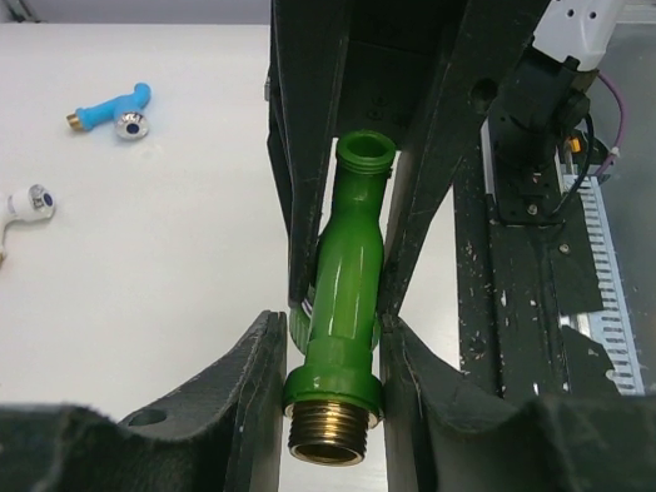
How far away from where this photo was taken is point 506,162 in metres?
0.559

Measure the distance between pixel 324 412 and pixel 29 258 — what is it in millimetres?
552

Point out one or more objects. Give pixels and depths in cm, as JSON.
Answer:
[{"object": "green faucet", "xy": [346, 299], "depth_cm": 13.8}]

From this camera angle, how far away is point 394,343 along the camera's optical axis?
123mm

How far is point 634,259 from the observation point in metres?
0.495

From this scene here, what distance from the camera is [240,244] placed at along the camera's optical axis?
0.537m

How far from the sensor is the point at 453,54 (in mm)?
132

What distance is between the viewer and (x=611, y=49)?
0.661 metres

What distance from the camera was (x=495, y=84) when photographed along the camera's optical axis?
13.7 centimetres

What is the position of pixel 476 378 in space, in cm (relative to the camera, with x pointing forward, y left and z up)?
(44.8, -13.8, -12.4)

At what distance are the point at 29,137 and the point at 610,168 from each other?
71.7 cm

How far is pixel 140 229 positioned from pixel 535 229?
0.433 metres

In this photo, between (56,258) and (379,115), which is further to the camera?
(56,258)

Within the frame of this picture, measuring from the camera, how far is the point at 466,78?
0.136 metres

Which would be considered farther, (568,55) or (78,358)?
(78,358)

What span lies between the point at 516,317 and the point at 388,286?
14.02 inches

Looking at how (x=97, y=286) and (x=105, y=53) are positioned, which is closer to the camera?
(x=97, y=286)

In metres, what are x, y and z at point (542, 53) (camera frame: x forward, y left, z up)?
(0.447, -0.197, 0.177)
